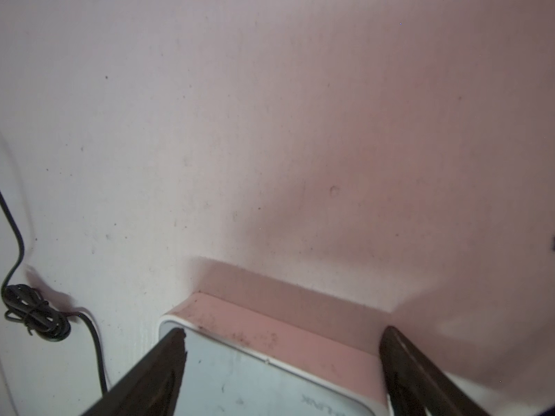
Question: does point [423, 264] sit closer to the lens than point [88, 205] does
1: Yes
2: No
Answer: 1

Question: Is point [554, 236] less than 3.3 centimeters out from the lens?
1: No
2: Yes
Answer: 1

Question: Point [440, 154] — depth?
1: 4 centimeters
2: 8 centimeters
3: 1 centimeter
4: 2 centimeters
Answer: 2

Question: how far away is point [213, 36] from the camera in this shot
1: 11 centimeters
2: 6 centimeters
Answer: 1

